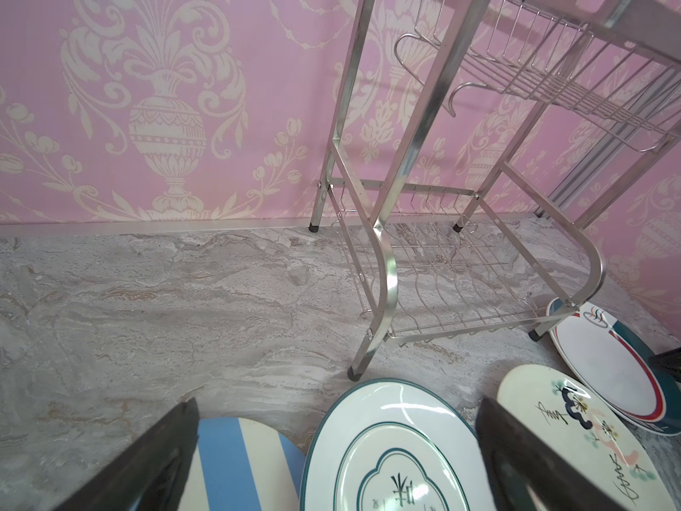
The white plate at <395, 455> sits 0.237 meters from the gripper's fingertips.
